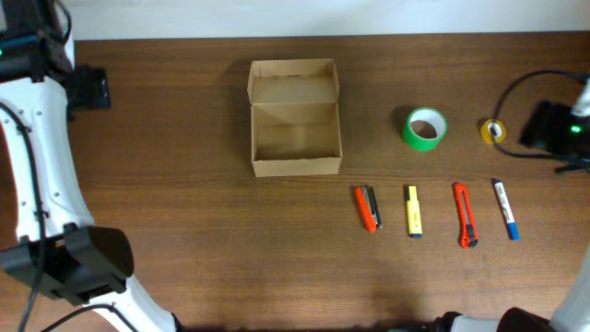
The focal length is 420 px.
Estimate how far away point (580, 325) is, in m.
0.38
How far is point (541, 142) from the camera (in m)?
0.56
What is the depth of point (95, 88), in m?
0.66
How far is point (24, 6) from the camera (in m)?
0.52
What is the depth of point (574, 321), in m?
0.39
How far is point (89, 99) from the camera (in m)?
0.65
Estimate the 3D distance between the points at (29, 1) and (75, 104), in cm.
16.7
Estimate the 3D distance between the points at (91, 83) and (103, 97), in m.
0.03
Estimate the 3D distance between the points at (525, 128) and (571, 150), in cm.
6.7
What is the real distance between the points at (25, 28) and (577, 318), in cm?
68.3
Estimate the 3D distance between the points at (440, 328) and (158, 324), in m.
0.46
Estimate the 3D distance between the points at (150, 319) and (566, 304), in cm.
52.3
